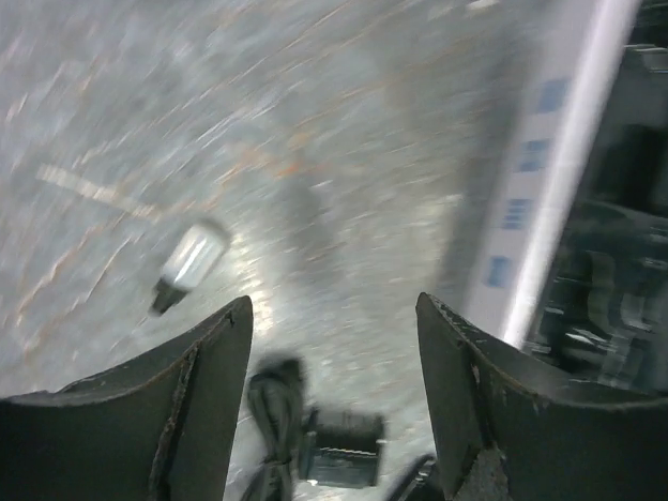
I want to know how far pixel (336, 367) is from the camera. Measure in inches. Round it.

10 inches

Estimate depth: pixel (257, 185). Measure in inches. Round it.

9 inches

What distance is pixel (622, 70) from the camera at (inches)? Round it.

8 inches

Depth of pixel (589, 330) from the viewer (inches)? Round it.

8 inches

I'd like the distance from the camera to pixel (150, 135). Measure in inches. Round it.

9 inches

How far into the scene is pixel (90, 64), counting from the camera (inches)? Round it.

9 inches

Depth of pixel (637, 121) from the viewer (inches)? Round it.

8 inches

